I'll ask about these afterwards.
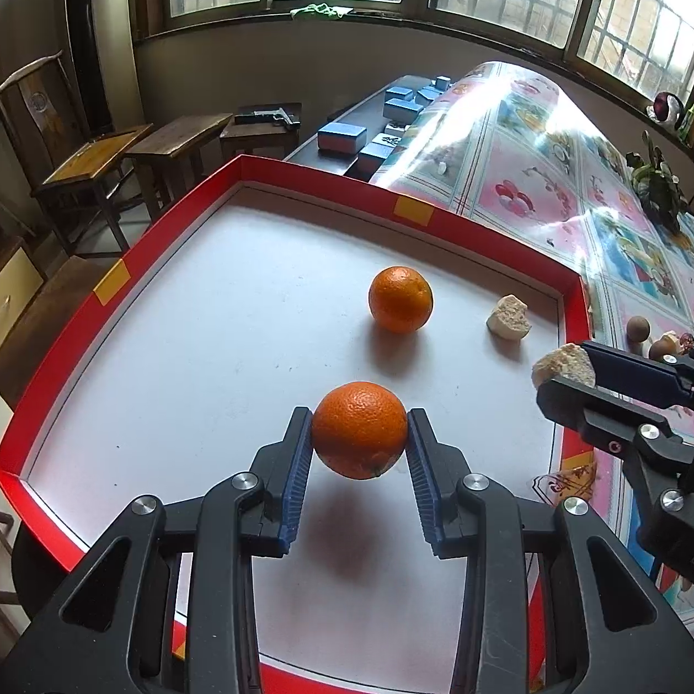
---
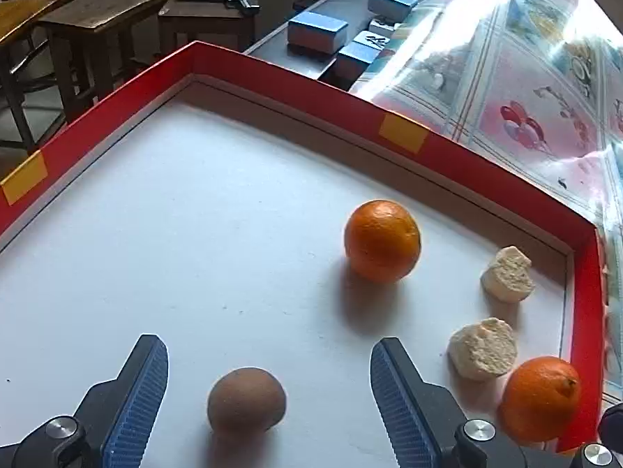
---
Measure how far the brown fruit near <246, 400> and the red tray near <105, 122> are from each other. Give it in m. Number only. 0.153
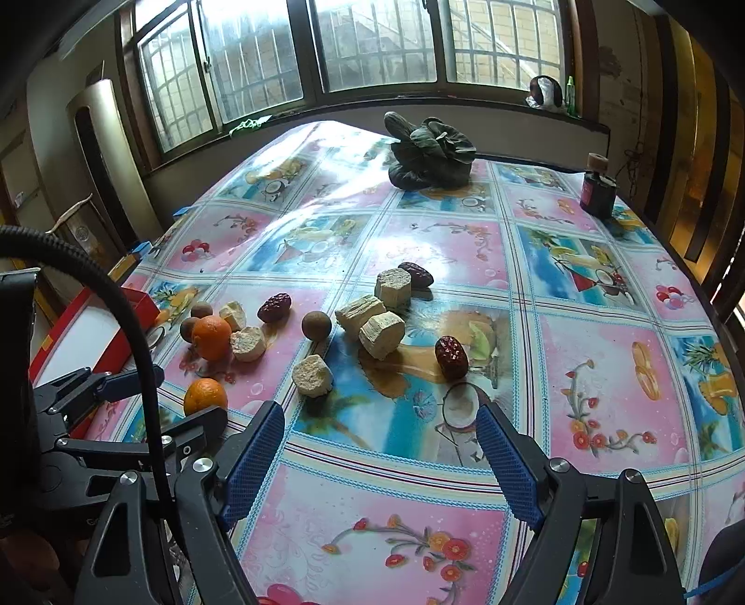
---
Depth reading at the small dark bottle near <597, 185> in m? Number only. 0.278
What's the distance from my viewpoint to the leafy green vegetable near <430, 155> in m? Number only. 0.359
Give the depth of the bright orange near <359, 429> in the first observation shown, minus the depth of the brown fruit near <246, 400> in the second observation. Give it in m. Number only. -0.021
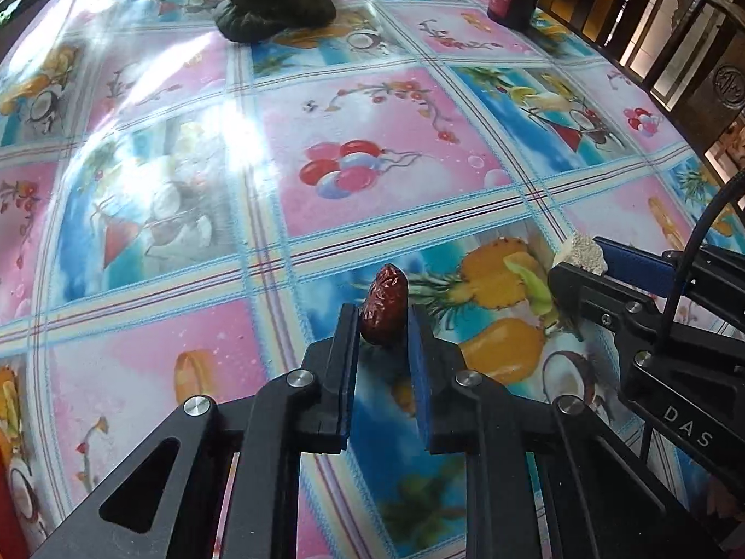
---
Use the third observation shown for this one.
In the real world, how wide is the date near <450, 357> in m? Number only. 0.018
